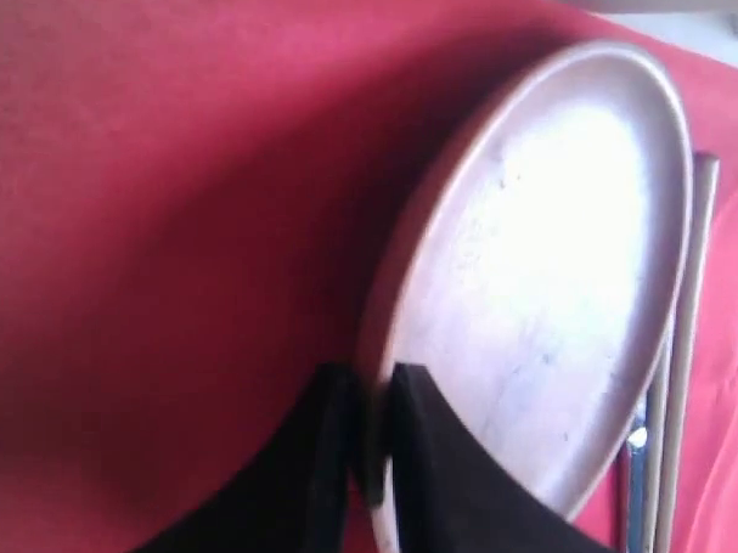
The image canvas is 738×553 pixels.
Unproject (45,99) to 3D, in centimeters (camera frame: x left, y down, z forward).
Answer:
(4.9, -2.7, 9.1)

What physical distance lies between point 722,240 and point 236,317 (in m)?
0.211

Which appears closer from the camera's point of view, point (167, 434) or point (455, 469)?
point (455, 469)

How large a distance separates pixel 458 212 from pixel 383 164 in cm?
2.2

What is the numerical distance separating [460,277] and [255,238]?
5.5 centimetres

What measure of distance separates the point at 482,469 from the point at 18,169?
3.22 inches

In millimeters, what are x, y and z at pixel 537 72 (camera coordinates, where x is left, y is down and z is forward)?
(-38, -46, 134)

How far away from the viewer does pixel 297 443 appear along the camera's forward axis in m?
0.086

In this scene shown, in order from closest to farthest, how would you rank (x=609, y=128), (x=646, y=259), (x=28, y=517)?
(x=28, y=517) < (x=609, y=128) < (x=646, y=259)

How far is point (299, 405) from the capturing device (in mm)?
97

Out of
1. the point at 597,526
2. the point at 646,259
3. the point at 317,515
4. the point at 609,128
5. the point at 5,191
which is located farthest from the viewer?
the point at 597,526

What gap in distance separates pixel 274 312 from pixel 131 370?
0.097ft

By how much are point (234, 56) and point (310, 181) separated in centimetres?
2.9

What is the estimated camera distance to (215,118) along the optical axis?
108mm

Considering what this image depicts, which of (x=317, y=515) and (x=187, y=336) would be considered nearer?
(x=317, y=515)

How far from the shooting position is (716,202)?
23.3 centimetres

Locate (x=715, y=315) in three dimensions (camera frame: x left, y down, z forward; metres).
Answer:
(-0.148, 0.016, 0.259)

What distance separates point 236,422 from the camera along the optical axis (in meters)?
0.131

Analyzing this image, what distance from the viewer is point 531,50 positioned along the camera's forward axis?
14.7 cm

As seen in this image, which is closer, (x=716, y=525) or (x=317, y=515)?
(x=317, y=515)

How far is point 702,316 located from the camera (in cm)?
25.1

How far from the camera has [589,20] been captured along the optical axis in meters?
0.158

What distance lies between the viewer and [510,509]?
71mm
